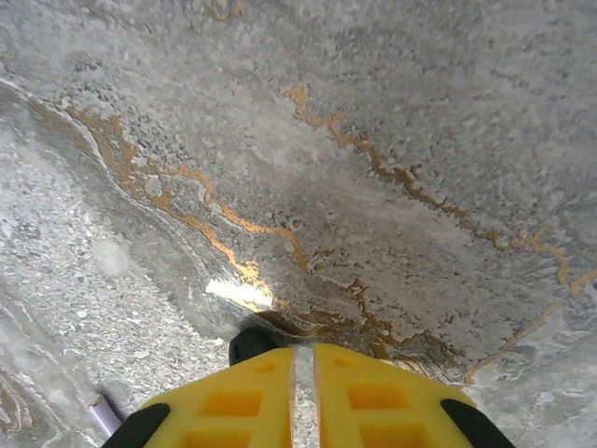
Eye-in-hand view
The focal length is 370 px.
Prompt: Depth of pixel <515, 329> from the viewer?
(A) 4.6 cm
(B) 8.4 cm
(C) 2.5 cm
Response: (B) 8.4 cm

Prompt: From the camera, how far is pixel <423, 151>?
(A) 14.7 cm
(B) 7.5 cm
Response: (B) 7.5 cm

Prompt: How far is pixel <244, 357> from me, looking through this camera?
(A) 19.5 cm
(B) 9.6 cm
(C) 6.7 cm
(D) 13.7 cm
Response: (B) 9.6 cm

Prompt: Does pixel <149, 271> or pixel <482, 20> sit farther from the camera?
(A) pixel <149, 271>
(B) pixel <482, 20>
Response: (A) pixel <149, 271>

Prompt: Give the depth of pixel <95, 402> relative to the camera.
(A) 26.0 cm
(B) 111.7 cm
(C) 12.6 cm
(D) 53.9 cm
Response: (C) 12.6 cm

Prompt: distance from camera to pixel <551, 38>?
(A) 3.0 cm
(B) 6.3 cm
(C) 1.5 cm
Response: (B) 6.3 cm

